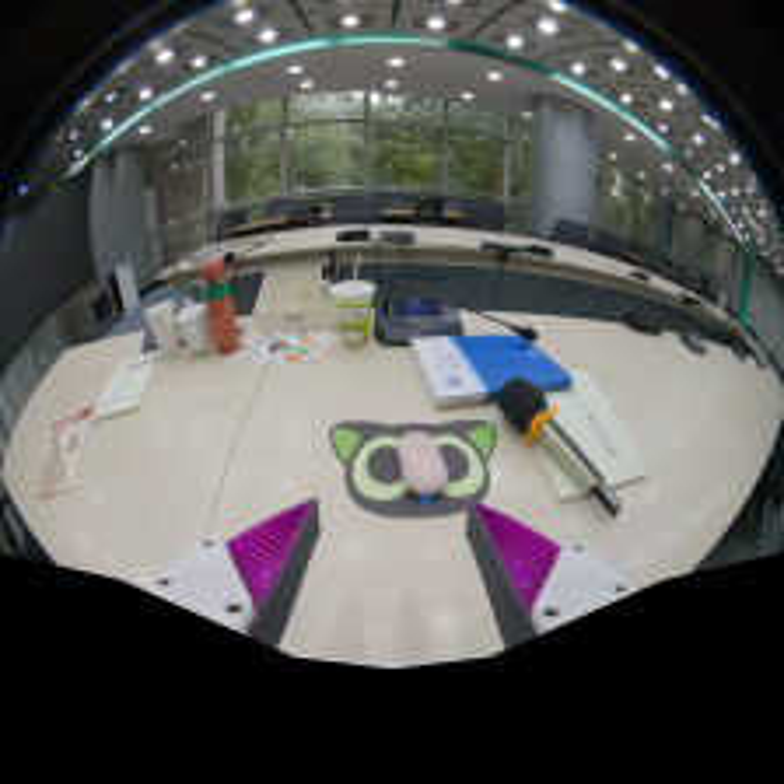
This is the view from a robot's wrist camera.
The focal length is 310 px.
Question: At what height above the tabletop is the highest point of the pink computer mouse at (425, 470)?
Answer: It reaches 3.6 cm.

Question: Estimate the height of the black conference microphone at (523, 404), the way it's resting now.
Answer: It stands 7.2 cm high.

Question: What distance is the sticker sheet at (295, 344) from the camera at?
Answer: 67.4 cm.

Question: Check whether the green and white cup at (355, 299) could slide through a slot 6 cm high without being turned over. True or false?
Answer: false

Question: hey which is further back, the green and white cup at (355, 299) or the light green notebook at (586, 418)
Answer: The green and white cup is deeper.

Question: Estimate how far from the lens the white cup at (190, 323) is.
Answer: 57.2 cm from the camera.

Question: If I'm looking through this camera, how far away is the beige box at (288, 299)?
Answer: Estimated at 72.9 cm.

